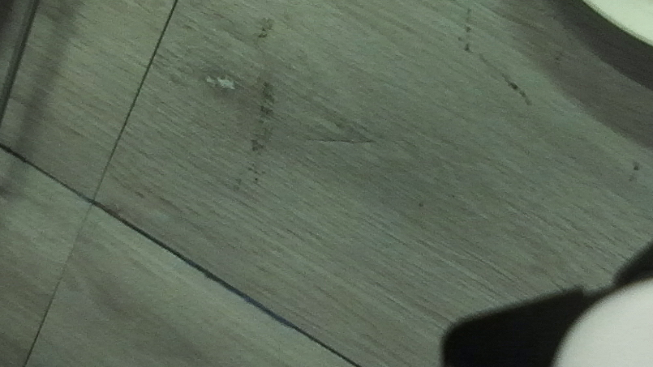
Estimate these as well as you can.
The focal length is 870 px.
camera-to-point (x=512, y=123) distance	0.404 metres
d(point (x=639, y=74), point (x=539, y=91))	0.046 metres
point (x=539, y=91) z distance from camera	0.396 metres
farther item, point (x=557, y=259) vs point (x=71, y=124)	Point (x=71, y=124)
